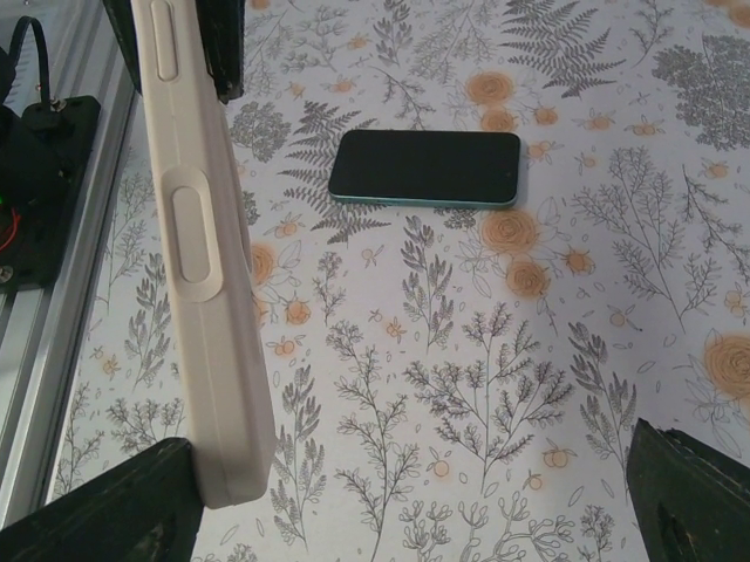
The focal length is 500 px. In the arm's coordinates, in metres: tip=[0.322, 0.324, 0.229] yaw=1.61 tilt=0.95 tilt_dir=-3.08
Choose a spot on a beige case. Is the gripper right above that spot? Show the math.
Beige case: pixel (197, 187)
Going straight down, the gripper lands at: (445, 529)
Offset right in the image ≈ -0.043 m
Offset up in the image ≈ 0.047 m
Image right, in the arm's axes = (cos(yaw), sin(yaw)) = (cos(1.61), sin(1.61)) = (-0.039, 0.999)
Image up, in the arm's axes = (-sin(yaw), cos(yaw)) = (-0.999, -0.039)
Move = offset right × image right + offset up × image up = -0.043 × (-0.039, 0.999) + 0.047 × (-0.999, -0.039) = (-0.045, -0.045) m
New position = tip + move = (0.322, 0.324) + (-0.045, -0.045) = (0.277, 0.279) m
Length of the move = √((-0.045)² + (-0.045)²) = 0.064 m
Lined up (within 0.02 m)? 0.064 ≥ 0.02, so no
